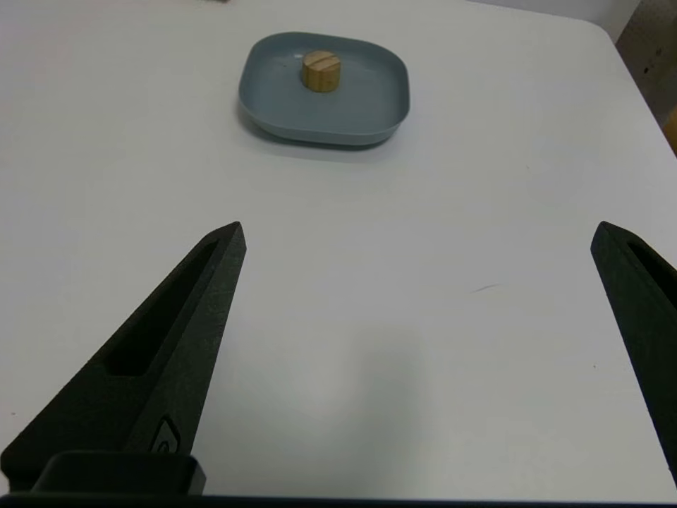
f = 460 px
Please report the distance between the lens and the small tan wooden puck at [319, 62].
38.1 cm.

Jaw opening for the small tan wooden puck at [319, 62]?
3.2 cm.

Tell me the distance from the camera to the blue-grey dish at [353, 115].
38.0 cm.

